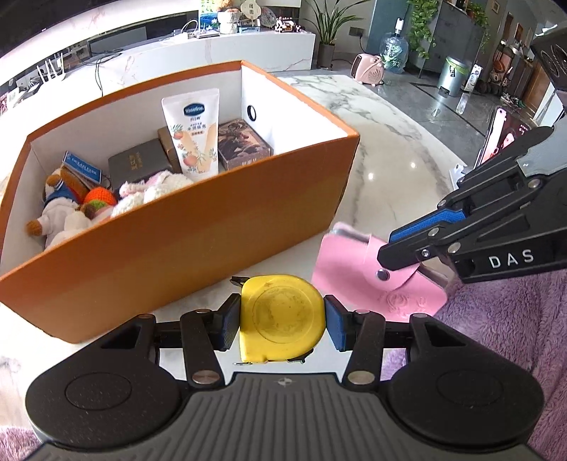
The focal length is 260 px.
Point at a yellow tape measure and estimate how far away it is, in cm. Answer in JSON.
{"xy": [282, 318], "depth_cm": 13.7}
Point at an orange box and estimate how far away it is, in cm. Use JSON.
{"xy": [170, 245], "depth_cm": 16.1}
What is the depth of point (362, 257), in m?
0.181
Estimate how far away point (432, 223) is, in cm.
14.5
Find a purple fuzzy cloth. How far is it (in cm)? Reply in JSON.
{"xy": [503, 318], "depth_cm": 13.7}
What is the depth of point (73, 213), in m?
0.172
